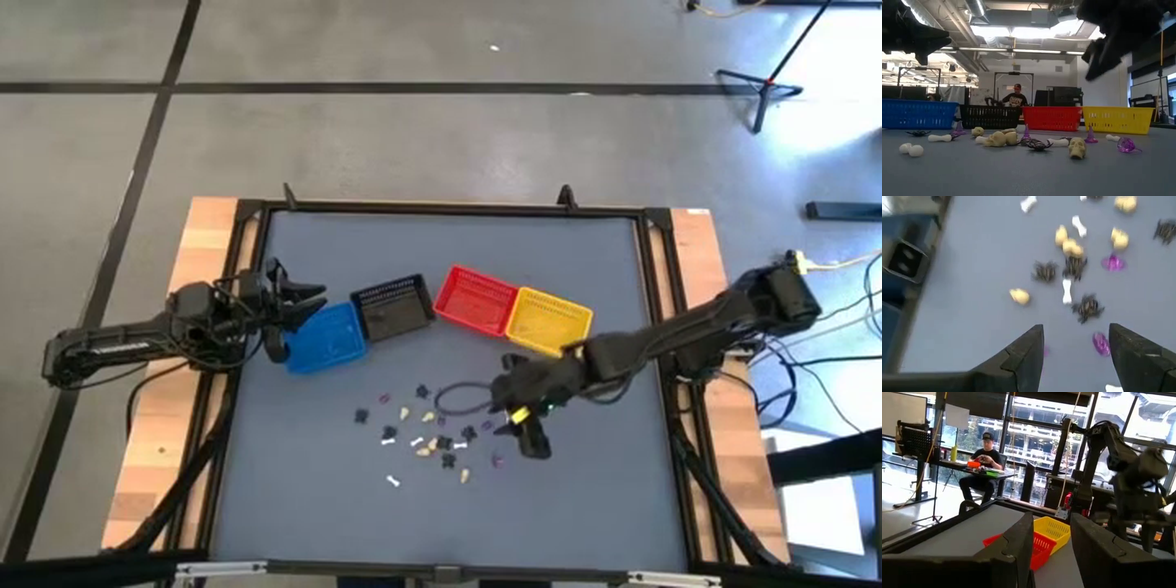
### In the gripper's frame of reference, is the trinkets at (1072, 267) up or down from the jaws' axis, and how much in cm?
up 1.7 centimetres

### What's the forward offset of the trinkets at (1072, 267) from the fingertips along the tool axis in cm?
around 12.3 centimetres

